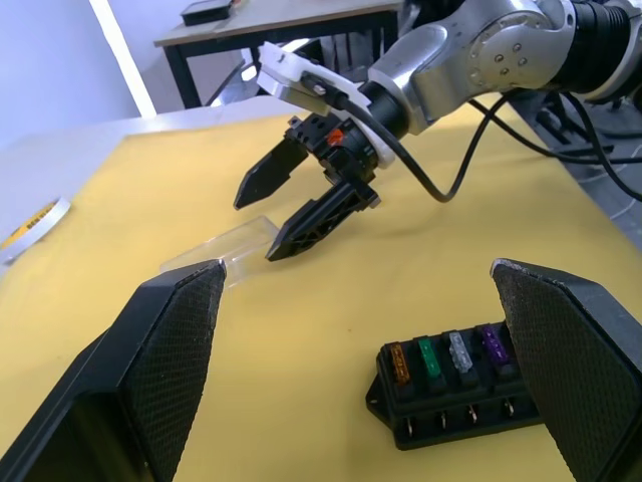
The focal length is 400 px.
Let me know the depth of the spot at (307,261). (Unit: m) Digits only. 0.295
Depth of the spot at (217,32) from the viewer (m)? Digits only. 0.954
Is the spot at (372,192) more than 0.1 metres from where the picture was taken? Yes
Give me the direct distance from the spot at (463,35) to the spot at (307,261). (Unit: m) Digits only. 0.184
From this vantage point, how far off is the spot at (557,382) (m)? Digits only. 0.075
